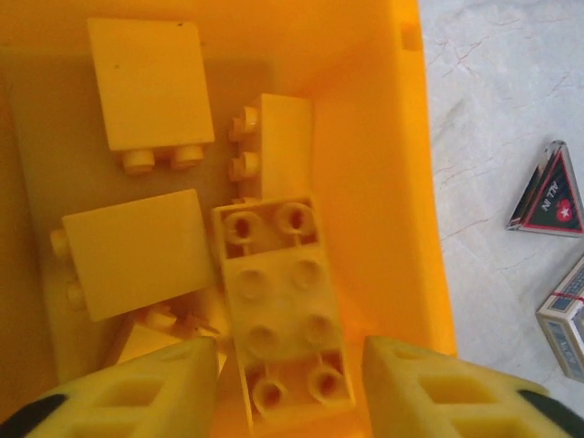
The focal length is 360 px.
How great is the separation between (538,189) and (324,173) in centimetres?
17.1

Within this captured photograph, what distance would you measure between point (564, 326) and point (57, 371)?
0.876 feet

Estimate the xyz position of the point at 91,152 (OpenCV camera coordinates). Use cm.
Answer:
(-7.1, -2.4, 12.9)

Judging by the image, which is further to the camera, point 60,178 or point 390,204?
point 60,178

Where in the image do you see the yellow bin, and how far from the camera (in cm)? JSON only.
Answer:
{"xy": [387, 182], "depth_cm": 10.0}

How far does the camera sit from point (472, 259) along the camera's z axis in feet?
0.678

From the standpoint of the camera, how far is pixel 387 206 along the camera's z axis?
10.2 centimetres

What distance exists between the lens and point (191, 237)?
113 millimetres

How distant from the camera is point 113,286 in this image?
0.104 metres

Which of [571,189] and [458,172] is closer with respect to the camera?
[458,172]

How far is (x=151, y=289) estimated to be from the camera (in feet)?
0.353

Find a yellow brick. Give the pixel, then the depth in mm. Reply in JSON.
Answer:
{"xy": [147, 339], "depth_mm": 109}

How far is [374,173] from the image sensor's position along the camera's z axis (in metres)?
0.104

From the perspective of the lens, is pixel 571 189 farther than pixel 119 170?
Yes

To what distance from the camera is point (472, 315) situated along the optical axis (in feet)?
0.681

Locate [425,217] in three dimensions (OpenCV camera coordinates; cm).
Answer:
(3.7, -0.1, 9.4)

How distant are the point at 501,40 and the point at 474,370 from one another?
0.720 ft

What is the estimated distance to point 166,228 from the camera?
0.360ft

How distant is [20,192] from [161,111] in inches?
2.25
